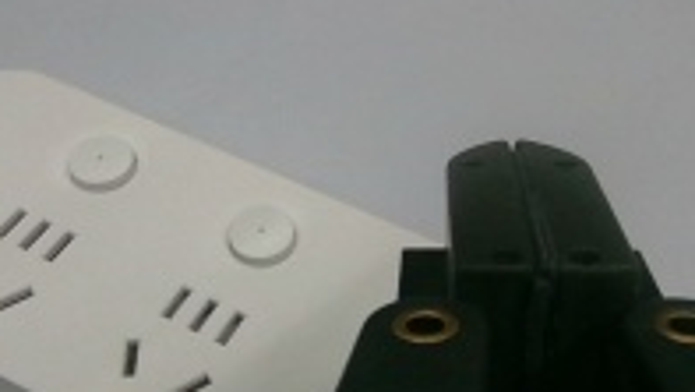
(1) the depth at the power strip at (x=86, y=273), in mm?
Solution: 168 mm
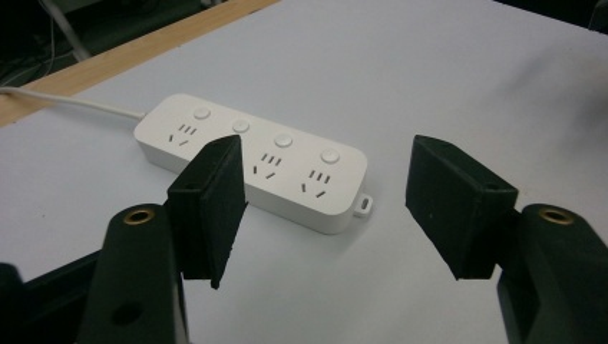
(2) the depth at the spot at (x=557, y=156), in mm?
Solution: 287 mm
